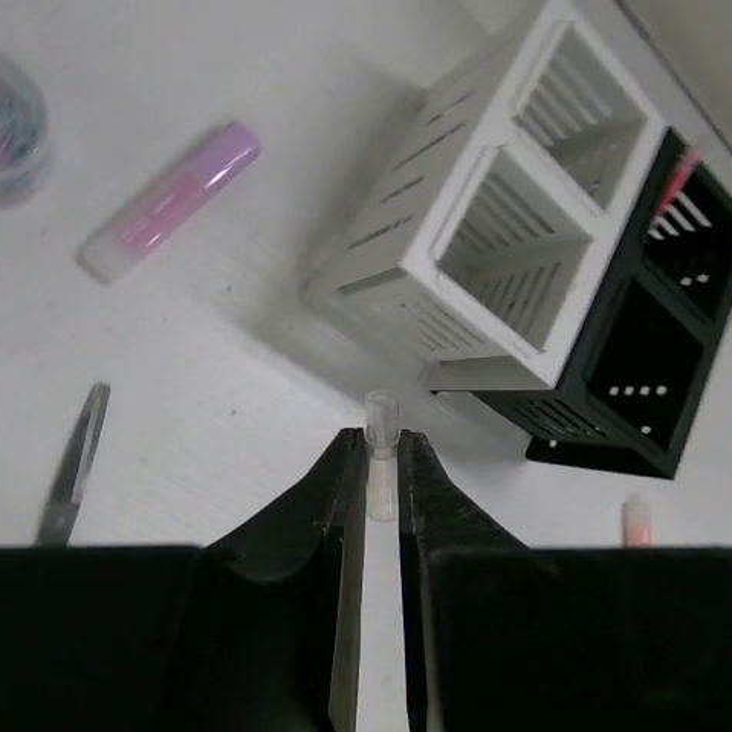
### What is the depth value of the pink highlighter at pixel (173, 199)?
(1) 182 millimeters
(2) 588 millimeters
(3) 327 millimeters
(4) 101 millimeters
(3) 327 millimeters

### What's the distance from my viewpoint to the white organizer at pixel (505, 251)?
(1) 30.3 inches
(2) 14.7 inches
(2) 14.7 inches

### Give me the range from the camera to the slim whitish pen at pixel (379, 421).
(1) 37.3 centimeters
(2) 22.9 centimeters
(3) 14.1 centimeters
(3) 14.1 centimeters

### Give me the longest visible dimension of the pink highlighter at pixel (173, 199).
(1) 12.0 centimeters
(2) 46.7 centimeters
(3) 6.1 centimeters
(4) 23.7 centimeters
(1) 12.0 centimeters

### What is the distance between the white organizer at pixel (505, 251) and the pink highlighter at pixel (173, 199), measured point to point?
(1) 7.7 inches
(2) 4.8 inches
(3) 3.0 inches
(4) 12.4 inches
(1) 7.7 inches

